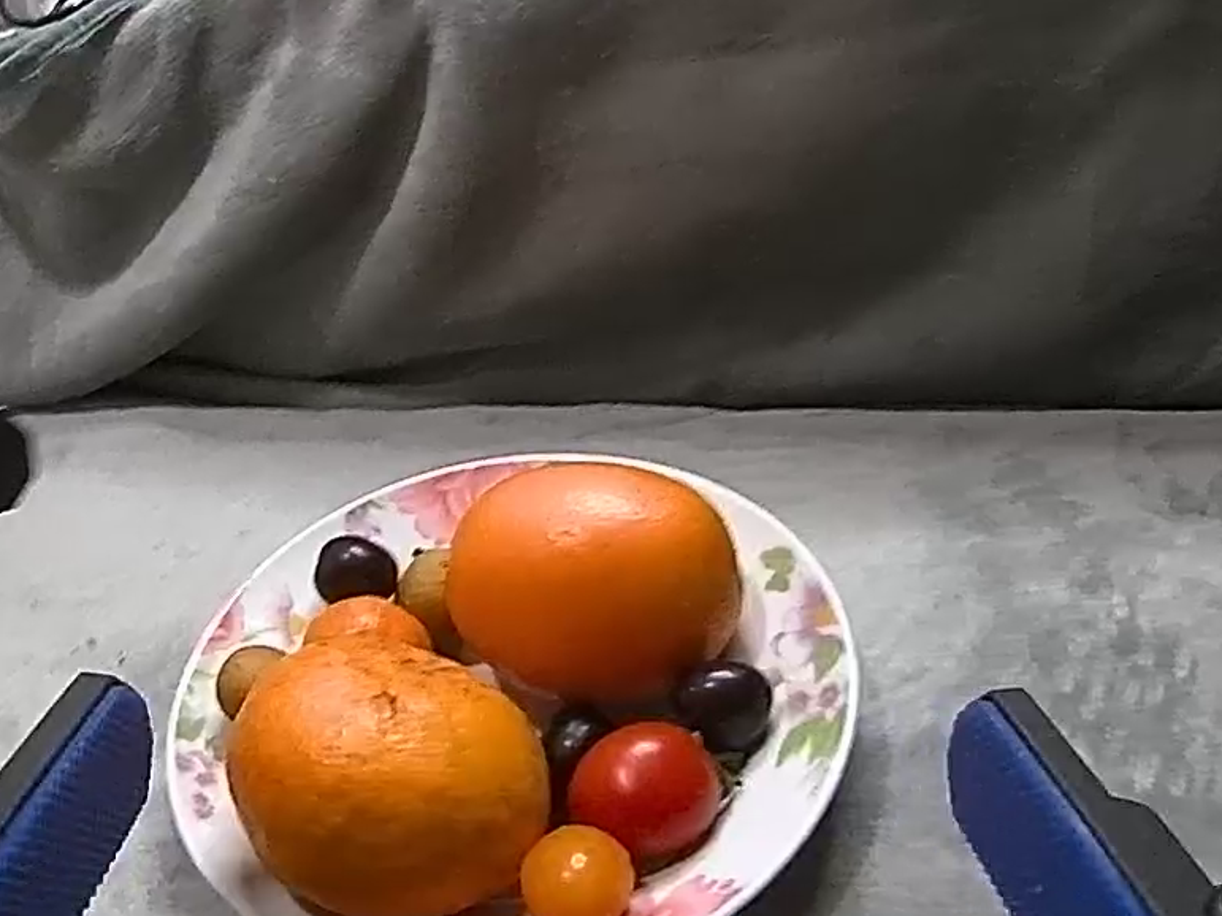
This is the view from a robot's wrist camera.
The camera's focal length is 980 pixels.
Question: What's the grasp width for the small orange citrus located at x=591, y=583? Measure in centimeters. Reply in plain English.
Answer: The breadth of the small orange citrus located at x=591, y=583 is about 7.4 centimeters.

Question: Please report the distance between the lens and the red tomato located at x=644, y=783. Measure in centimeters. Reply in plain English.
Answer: The depth of the red tomato located at x=644, y=783 is 20.2 centimeters.

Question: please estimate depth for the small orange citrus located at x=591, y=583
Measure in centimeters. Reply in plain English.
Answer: Along the camera's viewing axis, the small orange citrus located at x=591, y=583 is 22.8 centimeters out.

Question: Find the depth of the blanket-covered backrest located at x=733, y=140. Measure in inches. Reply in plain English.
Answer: The distance between the lens and the blanket-covered backrest located at x=733, y=140 is 12.5 inches.

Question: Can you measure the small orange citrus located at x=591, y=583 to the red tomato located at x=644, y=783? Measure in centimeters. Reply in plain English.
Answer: The straight-line distance between the small orange citrus located at x=591, y=583 and the red tomato located at x=644, y=783 is 4.9 centimeters.

